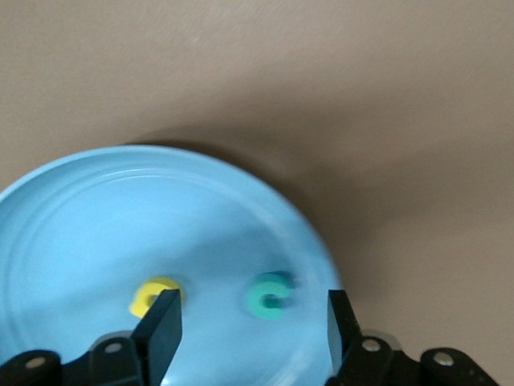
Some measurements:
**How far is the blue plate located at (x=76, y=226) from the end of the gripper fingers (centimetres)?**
10.7 cm

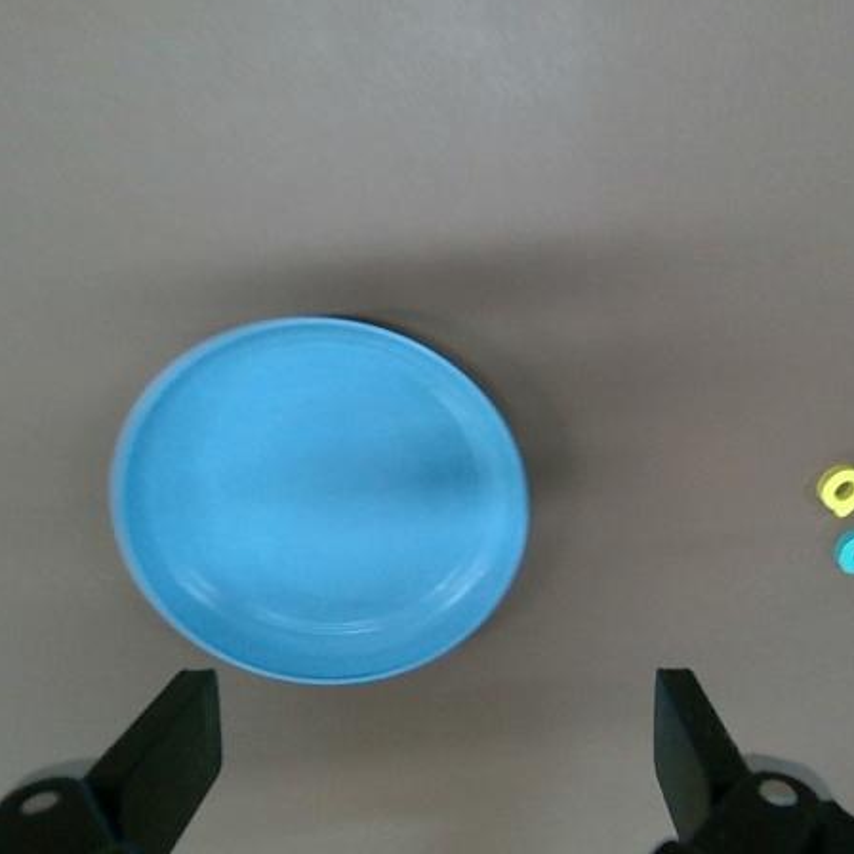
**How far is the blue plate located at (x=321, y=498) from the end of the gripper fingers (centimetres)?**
22.4 cm

